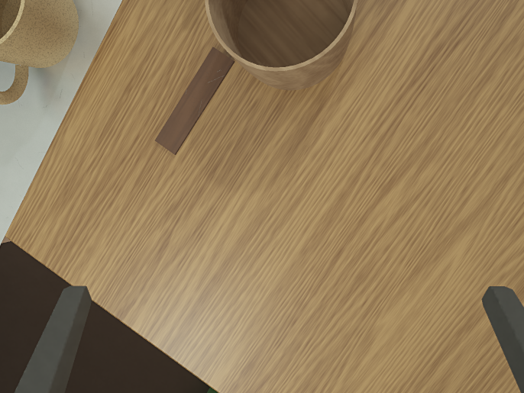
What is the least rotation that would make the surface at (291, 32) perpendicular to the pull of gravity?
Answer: 0°.
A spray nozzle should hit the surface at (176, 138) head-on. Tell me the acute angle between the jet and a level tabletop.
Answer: 90°.
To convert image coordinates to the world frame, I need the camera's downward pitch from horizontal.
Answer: 80°.
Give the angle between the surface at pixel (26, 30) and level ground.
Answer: 88°.
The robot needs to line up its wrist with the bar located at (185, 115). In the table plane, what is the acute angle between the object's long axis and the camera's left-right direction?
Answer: 55°.
